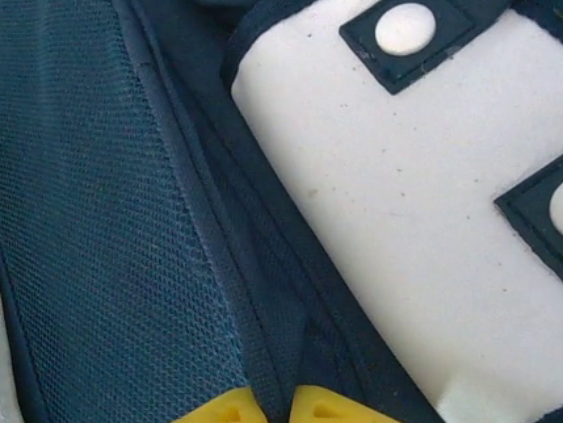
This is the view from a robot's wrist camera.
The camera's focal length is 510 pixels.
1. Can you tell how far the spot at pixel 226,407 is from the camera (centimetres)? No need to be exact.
8 cm
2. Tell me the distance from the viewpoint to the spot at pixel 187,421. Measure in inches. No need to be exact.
3 in
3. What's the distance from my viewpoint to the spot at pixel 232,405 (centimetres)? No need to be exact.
8 cm
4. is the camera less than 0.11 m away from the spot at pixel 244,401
yes
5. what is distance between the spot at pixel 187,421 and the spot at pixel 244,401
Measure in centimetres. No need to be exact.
1 cm
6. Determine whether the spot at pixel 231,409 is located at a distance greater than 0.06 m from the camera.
yes
